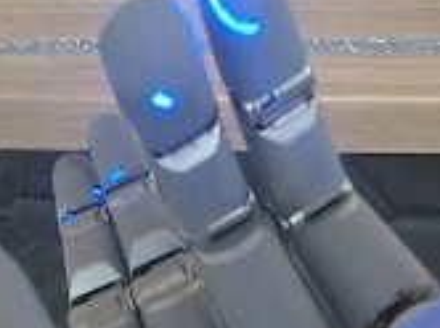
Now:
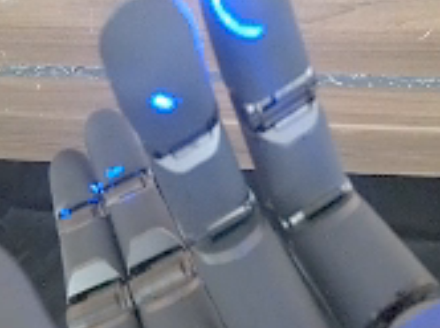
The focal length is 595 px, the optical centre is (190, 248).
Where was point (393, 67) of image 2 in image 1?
[414, 28]
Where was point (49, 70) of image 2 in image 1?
[53, 45]
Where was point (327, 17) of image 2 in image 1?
out of view
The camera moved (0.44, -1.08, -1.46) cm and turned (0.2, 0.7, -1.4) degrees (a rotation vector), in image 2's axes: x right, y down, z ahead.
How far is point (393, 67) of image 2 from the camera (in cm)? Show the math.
Same point in image 1: (414, 28)
Lens distortion: small, but non-square pixels can throw off triangulation
Depth ≈ 34.7 cm
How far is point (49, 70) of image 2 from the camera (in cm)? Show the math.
Same point in image 1: (53, 45)
Lens distortion: small, but non-square pixels can throw off triangulation
Depth ≈ 37.4 cm
